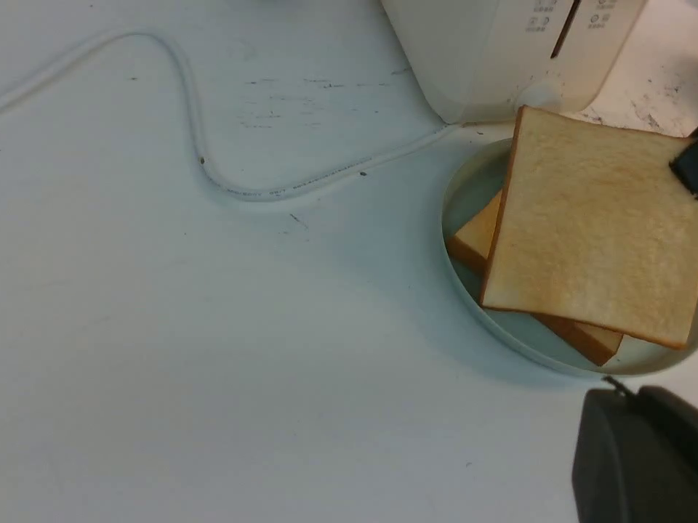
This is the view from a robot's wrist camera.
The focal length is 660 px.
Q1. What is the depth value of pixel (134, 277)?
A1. The camera is 14.5 inches from pixel (134, 277).

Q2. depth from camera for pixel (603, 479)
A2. 3.9 inches or so.

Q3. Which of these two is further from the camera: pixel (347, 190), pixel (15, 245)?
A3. It's pixel (347, 190).

